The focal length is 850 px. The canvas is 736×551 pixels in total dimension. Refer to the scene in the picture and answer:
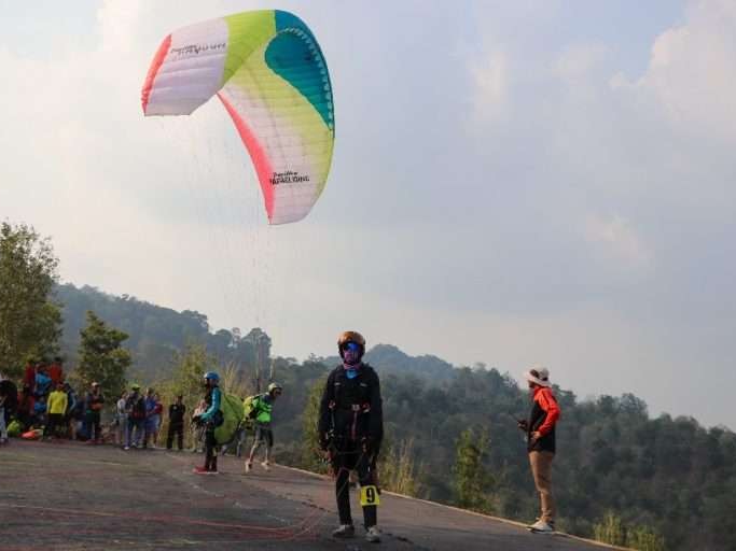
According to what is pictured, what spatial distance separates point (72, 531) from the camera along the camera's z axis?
22.4 feet

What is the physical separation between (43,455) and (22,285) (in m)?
22.8

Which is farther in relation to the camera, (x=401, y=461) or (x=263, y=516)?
(x=401, y=461)

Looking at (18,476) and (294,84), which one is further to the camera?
(294,84)

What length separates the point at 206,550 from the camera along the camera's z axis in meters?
6.43

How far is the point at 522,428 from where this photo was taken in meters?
10.7

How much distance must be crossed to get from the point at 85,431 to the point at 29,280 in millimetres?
16725

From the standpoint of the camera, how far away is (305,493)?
1279cm

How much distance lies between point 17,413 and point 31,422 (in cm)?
59

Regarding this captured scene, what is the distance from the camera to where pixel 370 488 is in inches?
308

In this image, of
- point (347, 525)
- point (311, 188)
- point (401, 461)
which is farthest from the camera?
point (401, 461)

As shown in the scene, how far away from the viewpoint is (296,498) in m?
11.7

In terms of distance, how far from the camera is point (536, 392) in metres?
10.7

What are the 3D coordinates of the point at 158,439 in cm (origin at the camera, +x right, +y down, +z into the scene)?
(-894, 703, 3653)

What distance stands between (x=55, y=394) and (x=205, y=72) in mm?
9950

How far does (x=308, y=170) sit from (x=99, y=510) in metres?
7.97

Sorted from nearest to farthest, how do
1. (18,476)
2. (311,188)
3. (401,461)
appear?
(18,476), (311,188), (401,461)

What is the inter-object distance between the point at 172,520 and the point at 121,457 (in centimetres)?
946

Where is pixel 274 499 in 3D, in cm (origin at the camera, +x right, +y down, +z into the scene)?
(-124, 297, 1126)

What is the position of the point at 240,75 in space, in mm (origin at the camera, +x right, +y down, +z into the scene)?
(-2232, -3511, 14984)

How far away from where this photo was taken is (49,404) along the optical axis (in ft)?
66.5

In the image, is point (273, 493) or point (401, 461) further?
point (401, 461)

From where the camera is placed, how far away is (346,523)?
314 inches
